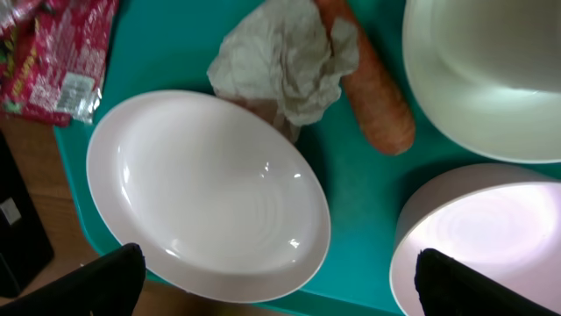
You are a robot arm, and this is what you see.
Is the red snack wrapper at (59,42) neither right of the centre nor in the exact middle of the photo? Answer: yes
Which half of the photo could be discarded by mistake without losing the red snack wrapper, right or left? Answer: right
